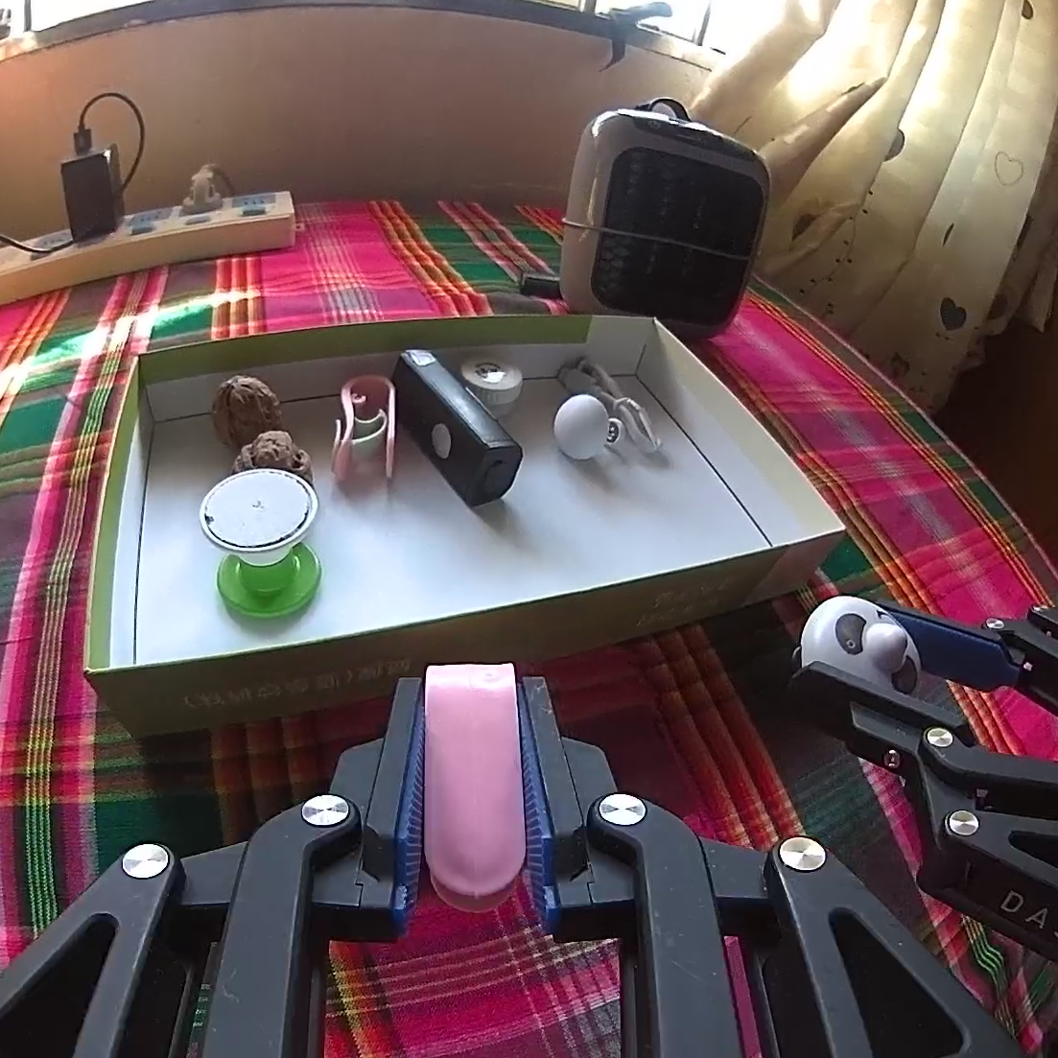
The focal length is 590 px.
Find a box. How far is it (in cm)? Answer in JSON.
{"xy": [620, 545], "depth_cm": 21.1}
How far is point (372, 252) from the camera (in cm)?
37.5
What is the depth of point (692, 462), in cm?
25.0
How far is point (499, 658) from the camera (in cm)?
16.0
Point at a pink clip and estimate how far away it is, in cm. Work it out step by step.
Pixel: (364, 428)
Opposite edges: (336, 427), (394, 427)
Size in pixels = 394 - 336 = 58 px
True size ≈ 2.2 cm
Depth = focal length · true size / size in pixels = 590 · 2.2 / 58 = 22.4 cm
